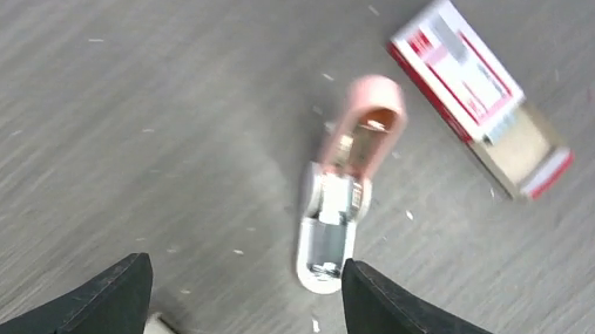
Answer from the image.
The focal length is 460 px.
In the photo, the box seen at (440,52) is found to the right of the gripper.
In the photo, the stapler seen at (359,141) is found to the right of the gripper.
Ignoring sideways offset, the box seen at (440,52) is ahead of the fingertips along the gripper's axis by 13.4 centimetres.
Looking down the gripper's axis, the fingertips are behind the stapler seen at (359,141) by 6.7 centimetres.
